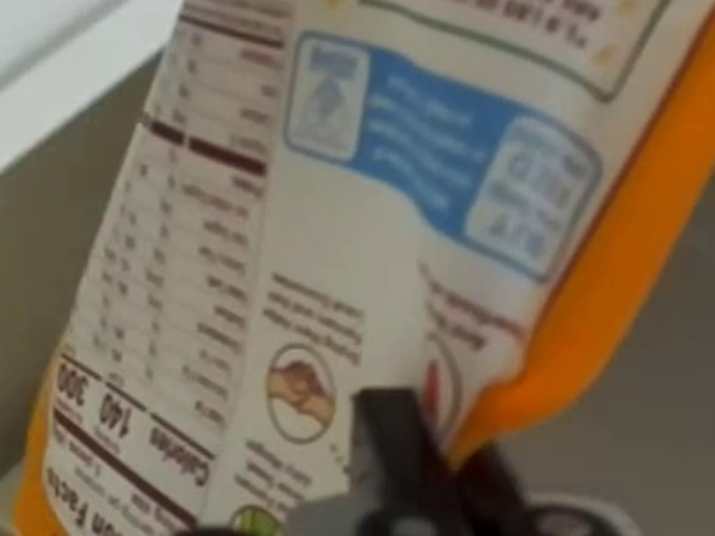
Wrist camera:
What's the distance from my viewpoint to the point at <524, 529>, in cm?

roughly 13.2 cm

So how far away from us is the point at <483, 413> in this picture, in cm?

roughly 15.7 cm

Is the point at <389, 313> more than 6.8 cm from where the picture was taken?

yes

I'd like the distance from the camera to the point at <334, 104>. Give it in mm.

roughly 171 mm

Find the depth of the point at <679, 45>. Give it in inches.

roughly 5.9 in

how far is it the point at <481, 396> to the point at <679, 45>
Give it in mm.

roughly 46 mm

